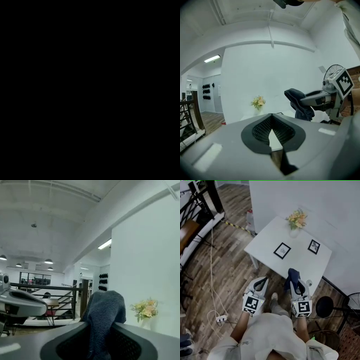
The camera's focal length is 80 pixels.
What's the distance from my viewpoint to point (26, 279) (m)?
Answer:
about 5.3 m
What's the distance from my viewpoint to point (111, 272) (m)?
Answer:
about 1.2 m
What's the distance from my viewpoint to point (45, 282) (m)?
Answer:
about 5.3 m
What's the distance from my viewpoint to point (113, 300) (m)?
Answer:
about 0.1 m
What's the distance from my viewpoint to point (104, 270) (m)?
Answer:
about 4.7 m
